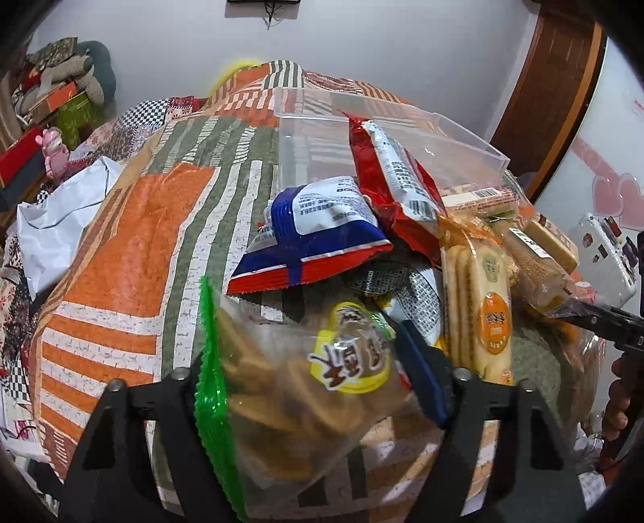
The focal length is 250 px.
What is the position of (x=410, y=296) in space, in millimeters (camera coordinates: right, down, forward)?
(46, 19, 124)

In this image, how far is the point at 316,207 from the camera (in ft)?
0.36

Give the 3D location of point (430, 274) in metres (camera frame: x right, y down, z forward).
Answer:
(0.059, 0.008, 0.129)

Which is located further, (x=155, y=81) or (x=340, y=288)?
(x=155, y=81)

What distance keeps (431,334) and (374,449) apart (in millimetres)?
62

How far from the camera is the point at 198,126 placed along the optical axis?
0.27 m

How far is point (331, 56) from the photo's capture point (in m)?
1.13

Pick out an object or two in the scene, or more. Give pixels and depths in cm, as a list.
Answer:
- green-edged biscuit bag [290, 386]: 7.4 cm
- bed [133, 225]: 16.9 cm

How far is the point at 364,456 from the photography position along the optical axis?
0.08m

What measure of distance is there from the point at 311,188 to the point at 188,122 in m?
0.29

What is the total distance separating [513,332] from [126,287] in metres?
0.27

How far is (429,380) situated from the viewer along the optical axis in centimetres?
6.8

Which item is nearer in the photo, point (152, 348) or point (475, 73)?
point (152, 348)

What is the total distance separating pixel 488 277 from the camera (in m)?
0.11

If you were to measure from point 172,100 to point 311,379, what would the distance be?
104.7 cm

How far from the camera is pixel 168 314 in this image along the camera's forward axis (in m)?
0.12

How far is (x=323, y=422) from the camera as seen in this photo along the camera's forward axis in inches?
2.74

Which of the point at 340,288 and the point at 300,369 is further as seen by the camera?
the point at 340,288
